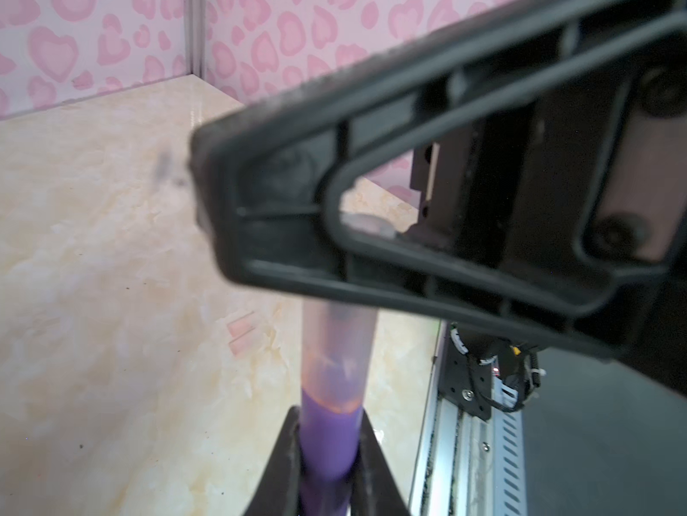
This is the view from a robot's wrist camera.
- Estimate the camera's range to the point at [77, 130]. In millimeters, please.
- approx. 430mm
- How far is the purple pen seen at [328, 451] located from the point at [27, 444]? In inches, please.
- approx. 12.0in
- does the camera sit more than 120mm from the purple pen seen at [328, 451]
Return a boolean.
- false
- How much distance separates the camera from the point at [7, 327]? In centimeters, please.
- approx. 25.2cm
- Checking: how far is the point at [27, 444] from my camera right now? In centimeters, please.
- approx. 21.3cm
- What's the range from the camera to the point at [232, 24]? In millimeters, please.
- approx. 626mm
